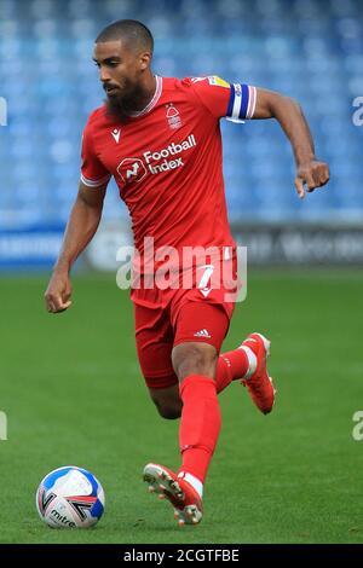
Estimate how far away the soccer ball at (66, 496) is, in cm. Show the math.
Edges: (35, 496), (105, 496)
Physical size: about 30.7 cm
Apparent size = 105 - 35 = 70 px
Focal length: about 2540 px
Depth = focal length * physical size / apparent size = 2540 * 30.7 / 70 = 1114.0 cm
